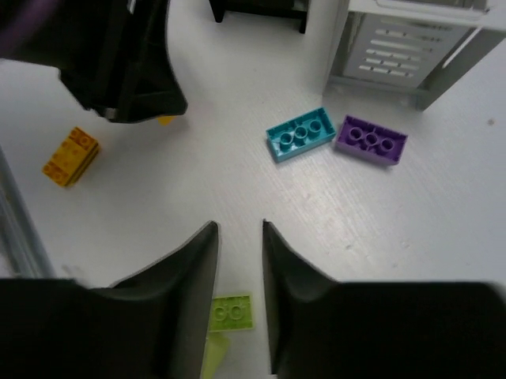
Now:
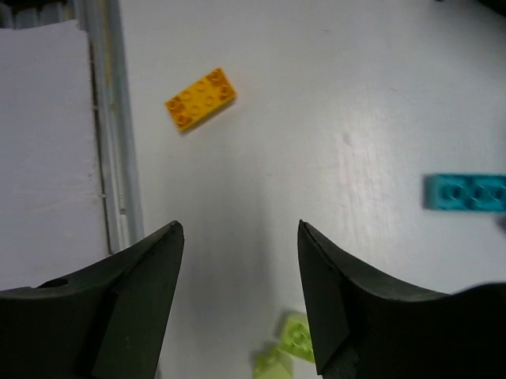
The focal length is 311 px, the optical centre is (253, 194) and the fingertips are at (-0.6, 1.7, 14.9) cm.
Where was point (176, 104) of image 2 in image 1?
[51, 167]
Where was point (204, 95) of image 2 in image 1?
[70, 151]
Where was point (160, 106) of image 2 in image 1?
[42, 176]
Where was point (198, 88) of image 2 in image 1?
[64, 148]
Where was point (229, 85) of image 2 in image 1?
[88, 135]
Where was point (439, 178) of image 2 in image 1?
[272, 134]
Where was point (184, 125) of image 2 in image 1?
[62, 181]
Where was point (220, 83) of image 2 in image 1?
[80, 136]
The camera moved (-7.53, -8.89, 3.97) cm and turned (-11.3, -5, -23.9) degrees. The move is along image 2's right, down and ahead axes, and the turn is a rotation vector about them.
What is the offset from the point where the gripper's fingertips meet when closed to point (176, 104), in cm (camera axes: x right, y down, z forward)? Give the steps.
Match in image 1: (51, 167)
Lens distortion: small
Corrected for the turn = (51, 167) rotated by (11.3, 5, 23.9) degrees = (117, 31)
Shift in y = 31 - 104 = -73 px
Pixels from centre = 31 - 194 = -163 px
Depth = (focal length × move down - pixels from centre × move ahead) / shift = (311 × (-8.89) - (-163) × 3.97) / (-73) = (-2764.79 - (-647.11)) / (-73) = -2117.68 / (-73) = 29.0 cm
Right of the camera = (x - centre x) × depth / focal length = (176 - 253) × 29.0 / 311 = -7.2 cm
Down from the camera = (y - centre y) × depth / focal length = (104 - 194) × 29.0 / 311 = -8.4 cm
From the fingertips = (right, down, depth) - fingertips = (-7.2, -8.4, 29.0) - (-0.6, 1.7, 14.9) = (-6.6, -10.1, 14.1) cm
If I closed now, would that point be between the fingertips? no
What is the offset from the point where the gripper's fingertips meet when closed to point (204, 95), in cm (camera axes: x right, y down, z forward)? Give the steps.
Match in image 1: (70, 151)
Lens distortion: small
Corrected for the turn = (70, 151) rotated by (11.3, 5, 23.9) degrees = (139, 22)
Shift in y = 22 - 95 = -73 px
Pixels from centre = 22 - 194 = -172 px
Depth = (focal length × move down - pixels from centre × move ahead) / shift = (311 × (-8.89) - (-172) × 3.97) / (-73) = (-2764.79 - (-682.84)) / (-73) = -2081.95 / (-73) = 28.5 cm
Right of the camera = (x - centre x) × depth / focal length = (204 - 253) × 28.5 / 311 = -4.5 cm
Down from the camera = (y - centre y) × depth / focal length = (95 - 194) × 28.5 / 311 = -9.1 cm
From the fingertips = (right, down, depth) - fingertips = (-4.5, -9.1, 28.5) - (-0.6, 1.7, 14.9) = (-3.9, -10.8, 13.6) cm
If I closed now, would that point be between the fingertips? no
